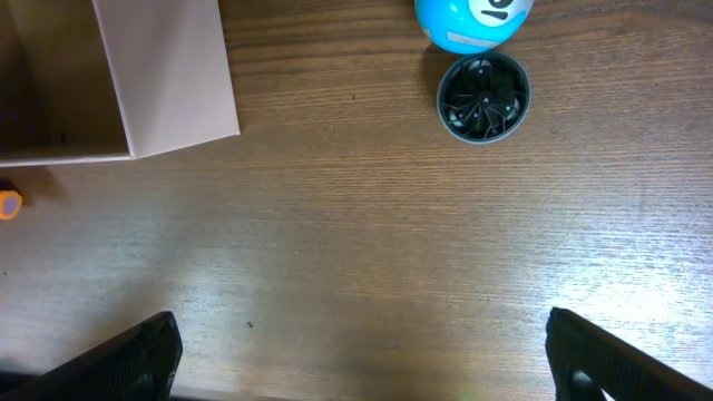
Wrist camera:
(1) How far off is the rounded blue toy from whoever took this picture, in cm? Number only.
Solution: 17.5
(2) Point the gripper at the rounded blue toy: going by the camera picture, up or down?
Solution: up
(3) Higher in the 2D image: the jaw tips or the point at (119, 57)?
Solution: the point at (119, 57)
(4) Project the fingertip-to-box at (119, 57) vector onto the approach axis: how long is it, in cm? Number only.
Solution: 11.5
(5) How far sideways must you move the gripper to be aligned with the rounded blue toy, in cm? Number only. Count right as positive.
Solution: 5.4
